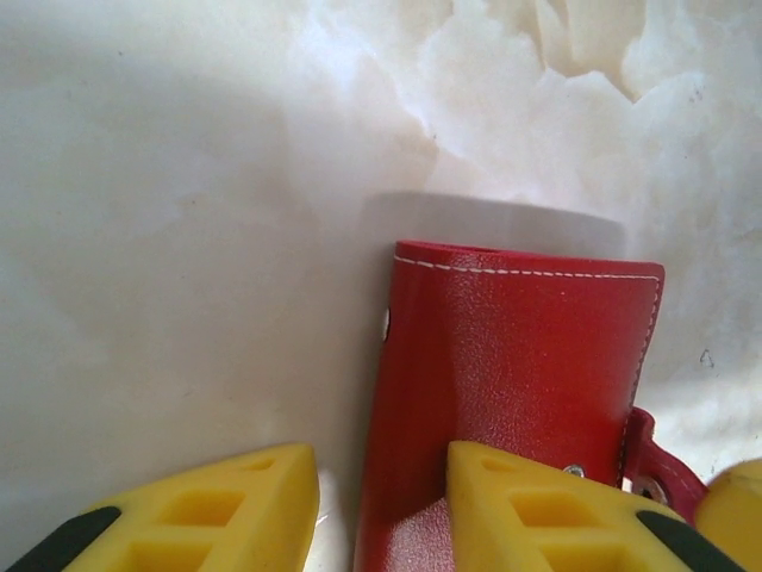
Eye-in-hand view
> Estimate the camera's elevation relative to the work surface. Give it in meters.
Approximately 0.077 m
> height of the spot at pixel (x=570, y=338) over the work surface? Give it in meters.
Approximately 0.017 m
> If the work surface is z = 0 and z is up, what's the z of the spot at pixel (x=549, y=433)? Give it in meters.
Approximately 0.016 m
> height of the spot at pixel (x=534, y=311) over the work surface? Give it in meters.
Approximately 0.016 m
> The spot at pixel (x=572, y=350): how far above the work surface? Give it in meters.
Approximately 0.017 m
